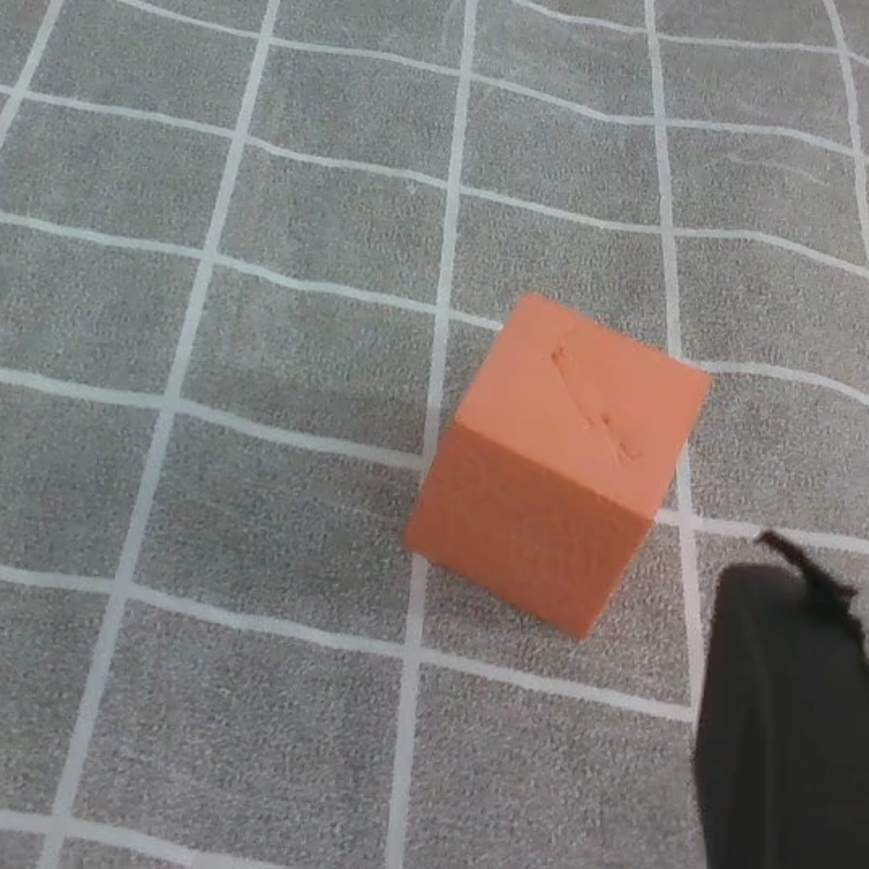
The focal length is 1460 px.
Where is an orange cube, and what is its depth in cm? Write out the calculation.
Position in the image: (560, 460)
Opposite edges: (491, 592), (620, 333)
Span in pixels = √((620 - 491)² + (592 - 333)²) = 289 px
True span ≈ 4.9 cm
Distance from the camera = focal length × true span / span in pixels = 1460 × 4.9 / 289 = 24.8 cm
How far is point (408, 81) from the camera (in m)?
0.349
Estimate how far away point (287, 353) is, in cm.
27.9
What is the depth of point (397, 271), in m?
0.302
